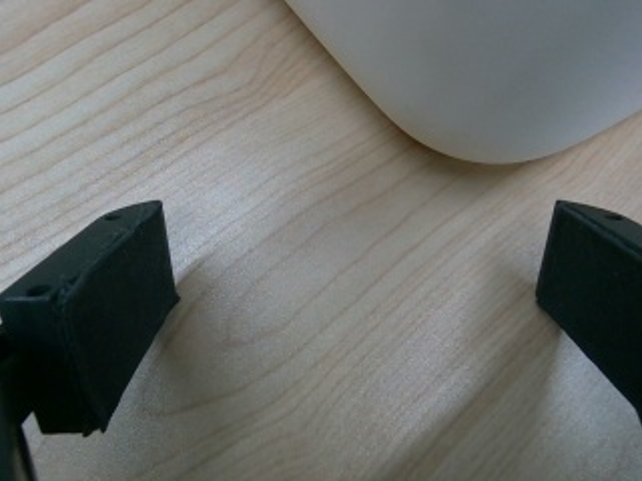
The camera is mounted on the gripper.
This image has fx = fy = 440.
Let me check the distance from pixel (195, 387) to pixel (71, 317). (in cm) 6.5 centimeters
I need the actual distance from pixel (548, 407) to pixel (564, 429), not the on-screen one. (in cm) 0.7 centimeters
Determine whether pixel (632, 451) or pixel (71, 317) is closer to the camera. Pixel (71, 317)
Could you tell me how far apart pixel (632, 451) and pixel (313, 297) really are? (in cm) 10.1 centimeters
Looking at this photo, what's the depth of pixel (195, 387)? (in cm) 12.0 centimeters
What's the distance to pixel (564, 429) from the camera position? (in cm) 12.2 centimeters
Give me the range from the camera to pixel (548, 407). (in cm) 12.3 centimeters
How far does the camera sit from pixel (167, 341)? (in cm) 12.3 centimeters
